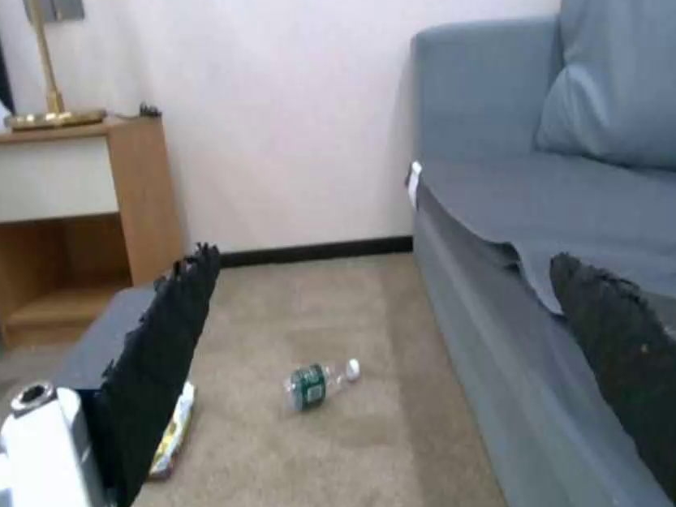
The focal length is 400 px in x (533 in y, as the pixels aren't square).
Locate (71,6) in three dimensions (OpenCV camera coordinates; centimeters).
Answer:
(-85.4, -59.5, 129.1)

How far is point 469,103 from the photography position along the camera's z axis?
1211 millimetres

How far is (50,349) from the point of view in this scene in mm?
1093

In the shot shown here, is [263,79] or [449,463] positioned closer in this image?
[449,463]

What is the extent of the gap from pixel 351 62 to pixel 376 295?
59.6 centimetres

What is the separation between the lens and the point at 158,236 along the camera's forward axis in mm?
1230

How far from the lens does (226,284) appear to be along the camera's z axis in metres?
1.370

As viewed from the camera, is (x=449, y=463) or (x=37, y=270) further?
(x=37, y=270)

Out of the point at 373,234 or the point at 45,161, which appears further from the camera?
the point at 373,234

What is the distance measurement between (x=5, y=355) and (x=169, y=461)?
0.703 m

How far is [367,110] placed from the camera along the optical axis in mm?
1368

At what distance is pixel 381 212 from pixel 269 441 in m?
0.834

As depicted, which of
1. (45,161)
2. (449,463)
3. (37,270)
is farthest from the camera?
(37,270)

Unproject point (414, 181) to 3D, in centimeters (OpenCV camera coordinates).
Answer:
(21.5, -15.2, 110.3)

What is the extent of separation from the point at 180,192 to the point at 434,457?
1116mm

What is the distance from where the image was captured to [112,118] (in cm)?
117.0

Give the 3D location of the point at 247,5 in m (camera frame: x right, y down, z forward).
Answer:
(-0.291, -0.604, 1.294)

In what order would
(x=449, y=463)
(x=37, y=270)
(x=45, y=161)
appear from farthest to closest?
(x=37, y=270) → (x=45, y=161) → (x=449, y=463)

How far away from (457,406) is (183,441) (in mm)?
557

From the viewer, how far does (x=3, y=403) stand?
0.927 meters

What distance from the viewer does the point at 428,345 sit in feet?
3.237

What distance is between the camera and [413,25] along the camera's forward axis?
130.3cm

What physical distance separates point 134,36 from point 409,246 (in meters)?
1.080
